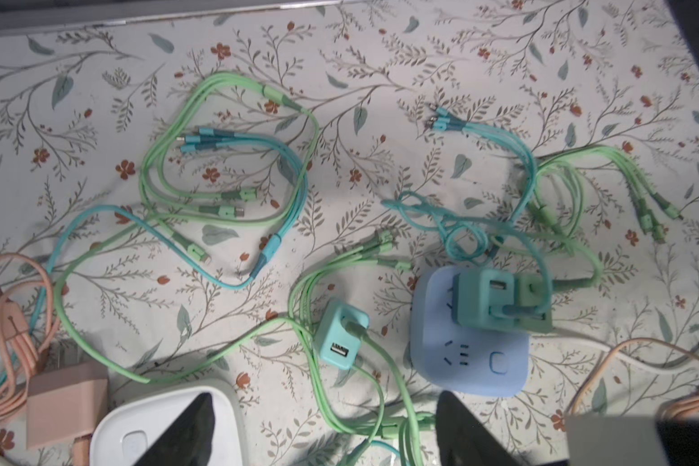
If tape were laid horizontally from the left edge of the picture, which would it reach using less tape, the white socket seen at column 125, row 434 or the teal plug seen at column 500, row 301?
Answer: The white socket
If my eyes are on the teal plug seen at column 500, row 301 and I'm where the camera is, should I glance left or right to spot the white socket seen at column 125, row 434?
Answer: Left
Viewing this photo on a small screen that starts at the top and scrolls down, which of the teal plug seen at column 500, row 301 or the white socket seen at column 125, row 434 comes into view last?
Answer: The white socket
